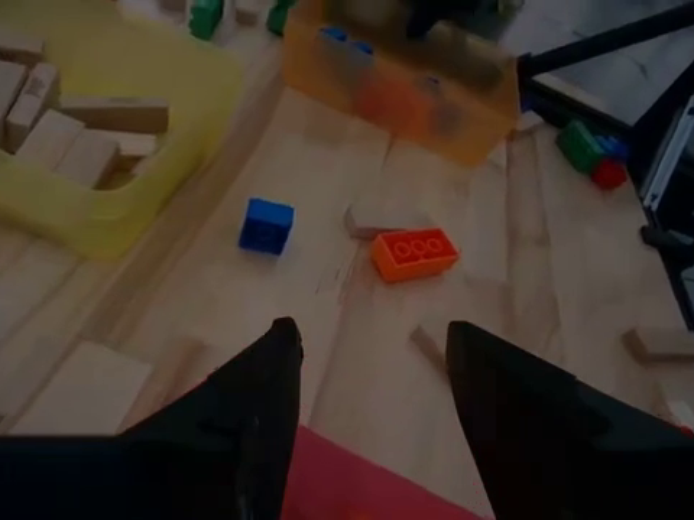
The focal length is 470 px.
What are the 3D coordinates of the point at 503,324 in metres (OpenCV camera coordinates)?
(0.125, 0.052, 0.377)

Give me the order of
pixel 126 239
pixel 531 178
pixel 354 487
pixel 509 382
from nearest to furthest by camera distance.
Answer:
1. pixel 509 382
2. pixel 354 487
3. pixel 126 239
4. pixel 531 178

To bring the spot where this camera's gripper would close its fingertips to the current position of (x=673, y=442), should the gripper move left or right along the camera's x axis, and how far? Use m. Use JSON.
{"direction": "right", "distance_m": 0.032}

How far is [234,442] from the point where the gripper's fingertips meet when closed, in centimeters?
5.7

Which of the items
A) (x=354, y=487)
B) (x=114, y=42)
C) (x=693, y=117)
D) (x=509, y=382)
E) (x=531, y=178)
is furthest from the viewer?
(x=693, y=117)

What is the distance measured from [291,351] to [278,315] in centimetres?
22.4

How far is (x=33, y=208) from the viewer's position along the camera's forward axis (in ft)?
0.854

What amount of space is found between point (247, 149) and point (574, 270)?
32.9 centimetres

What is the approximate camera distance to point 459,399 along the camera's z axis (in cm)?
9.9

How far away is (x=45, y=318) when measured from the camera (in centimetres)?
25.3

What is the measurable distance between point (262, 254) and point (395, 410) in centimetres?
14.1

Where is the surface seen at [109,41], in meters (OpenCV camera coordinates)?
(-0.193, -0.178, 0.374)

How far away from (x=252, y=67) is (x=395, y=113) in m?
0.159

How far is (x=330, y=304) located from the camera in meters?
0.329

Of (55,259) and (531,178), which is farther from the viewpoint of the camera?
(531,178)

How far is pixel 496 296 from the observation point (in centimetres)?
39.4

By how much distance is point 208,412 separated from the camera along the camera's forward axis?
0.063 m

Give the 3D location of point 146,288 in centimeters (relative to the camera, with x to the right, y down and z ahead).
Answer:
(-12.4, 1.8, 28.7)

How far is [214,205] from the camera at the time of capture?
0.350 m

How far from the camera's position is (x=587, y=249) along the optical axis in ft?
1.604

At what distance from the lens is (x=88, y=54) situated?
0.386 meters

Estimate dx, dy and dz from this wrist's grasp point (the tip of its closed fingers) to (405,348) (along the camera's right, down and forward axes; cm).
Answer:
(3.3, 4.2, 21.7)

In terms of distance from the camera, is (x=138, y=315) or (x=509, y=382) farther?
(x=138, y=315)

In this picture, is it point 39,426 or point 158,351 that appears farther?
point 158,351

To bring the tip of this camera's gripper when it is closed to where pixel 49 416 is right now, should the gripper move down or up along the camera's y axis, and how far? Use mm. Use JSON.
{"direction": "down", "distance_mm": 57}

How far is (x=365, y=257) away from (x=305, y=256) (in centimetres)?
4.9

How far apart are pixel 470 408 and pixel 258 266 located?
25.1 cm
